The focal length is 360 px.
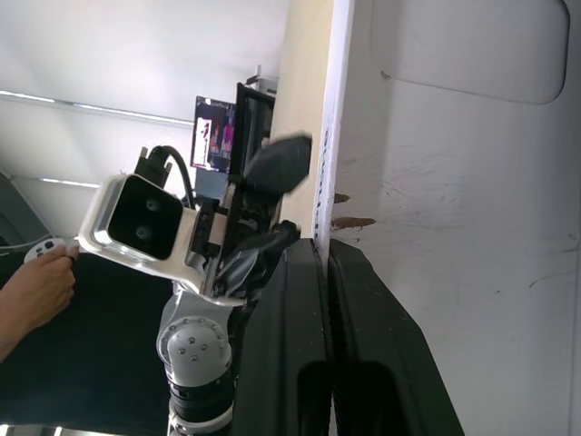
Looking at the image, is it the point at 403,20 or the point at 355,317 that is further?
the point at 403,20

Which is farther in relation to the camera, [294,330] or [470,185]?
[470,185]

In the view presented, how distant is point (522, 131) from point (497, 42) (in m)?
0.033

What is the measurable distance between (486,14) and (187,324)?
25.7cm

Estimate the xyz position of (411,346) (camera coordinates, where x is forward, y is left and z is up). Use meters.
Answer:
(0.062, -0.022, -0.022)

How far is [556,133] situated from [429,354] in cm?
12.0

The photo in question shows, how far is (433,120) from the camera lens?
0.121m

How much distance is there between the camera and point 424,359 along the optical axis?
61 mm

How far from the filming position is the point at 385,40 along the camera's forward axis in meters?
0.121

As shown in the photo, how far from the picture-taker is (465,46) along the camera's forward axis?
125 millimetres

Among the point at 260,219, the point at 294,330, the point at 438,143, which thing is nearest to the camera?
the point at 294,330

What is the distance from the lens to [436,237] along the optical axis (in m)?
0.121

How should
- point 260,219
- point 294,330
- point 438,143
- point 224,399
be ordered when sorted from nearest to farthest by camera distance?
point 294,330
point 438,143
point 260,219
point 224,399

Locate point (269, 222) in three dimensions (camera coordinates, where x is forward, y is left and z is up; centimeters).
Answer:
(21.3, 1.0, -0.3)

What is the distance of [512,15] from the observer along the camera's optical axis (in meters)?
0.131

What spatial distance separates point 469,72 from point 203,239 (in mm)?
145

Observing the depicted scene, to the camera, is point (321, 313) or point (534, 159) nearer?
point (321, 313)

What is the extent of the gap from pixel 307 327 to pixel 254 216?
0.487 feet

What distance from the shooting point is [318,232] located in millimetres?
89

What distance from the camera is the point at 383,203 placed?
116mm

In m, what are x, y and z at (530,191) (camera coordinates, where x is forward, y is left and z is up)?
(0.133, -0.092, 0.010)

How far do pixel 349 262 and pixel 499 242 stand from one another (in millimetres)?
81

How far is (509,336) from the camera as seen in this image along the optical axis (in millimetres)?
131
